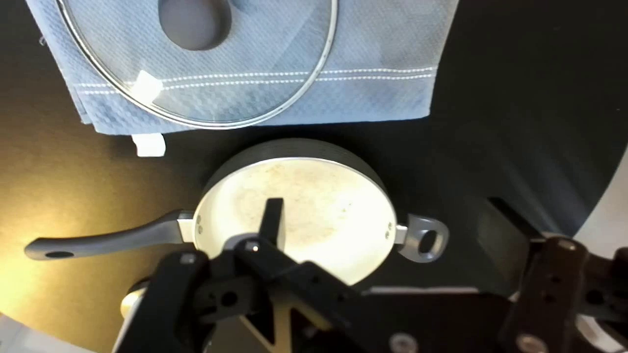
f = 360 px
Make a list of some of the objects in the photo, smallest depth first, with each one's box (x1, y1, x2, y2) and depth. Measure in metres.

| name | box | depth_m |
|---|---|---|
| glass pot lid | [57, 0, 338, 129] | 0.391 |
| blue cloth towel | [27, 0, 457, 135] | 0.404 |
| frying pan | [25, 138, 449, 285] | 0.553 |

